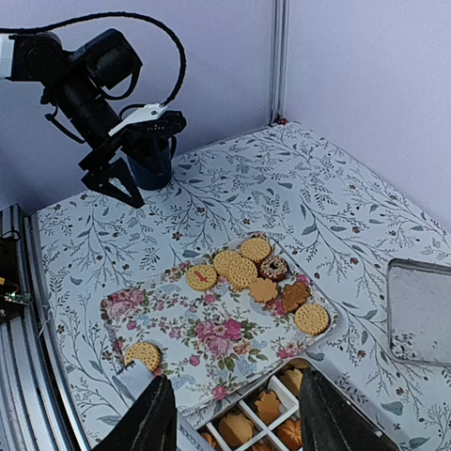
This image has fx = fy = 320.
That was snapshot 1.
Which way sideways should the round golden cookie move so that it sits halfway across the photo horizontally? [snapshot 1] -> left
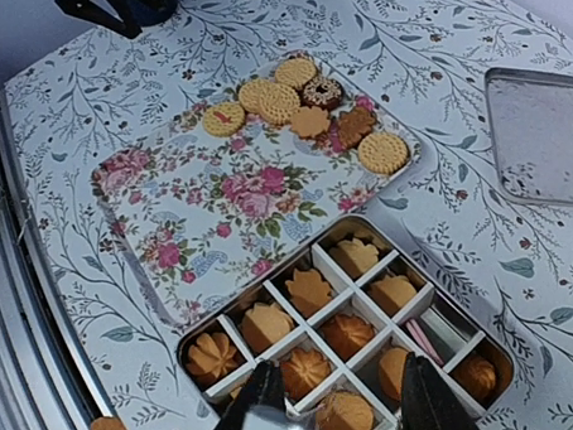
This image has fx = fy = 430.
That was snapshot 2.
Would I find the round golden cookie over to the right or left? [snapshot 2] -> right
